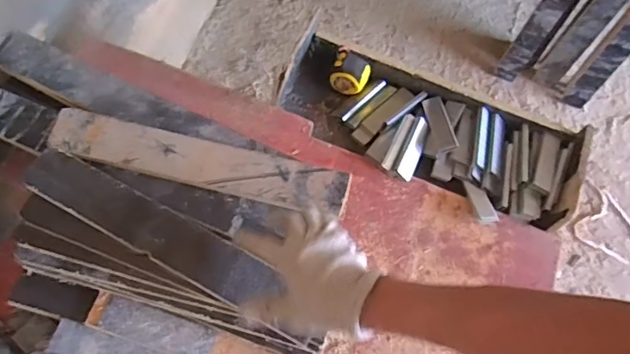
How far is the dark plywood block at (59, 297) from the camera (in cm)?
67.8
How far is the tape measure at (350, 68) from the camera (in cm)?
81.1
